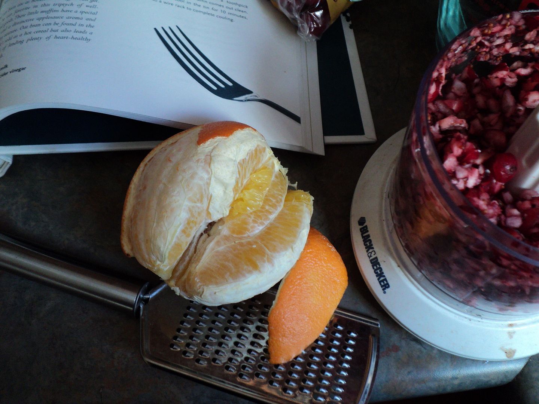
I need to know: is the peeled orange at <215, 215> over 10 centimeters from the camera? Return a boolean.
true
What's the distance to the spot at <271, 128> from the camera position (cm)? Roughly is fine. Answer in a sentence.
The spot at <271, 128> has a depth from the camera of 30 centimeters.
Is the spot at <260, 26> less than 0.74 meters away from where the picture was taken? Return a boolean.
true
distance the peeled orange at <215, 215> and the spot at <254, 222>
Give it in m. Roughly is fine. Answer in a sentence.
The segment joining the peeled orange at <215, 215> and the spot at <254, 222> has a length of 0.02 meters.
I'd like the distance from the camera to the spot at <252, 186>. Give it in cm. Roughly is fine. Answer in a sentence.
The spot at <252, 186> has a depth from the camera of 25 centimeters.
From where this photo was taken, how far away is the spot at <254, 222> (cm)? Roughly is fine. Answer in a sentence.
The spot at <254, 222> is at a depth of 24 centimeters.
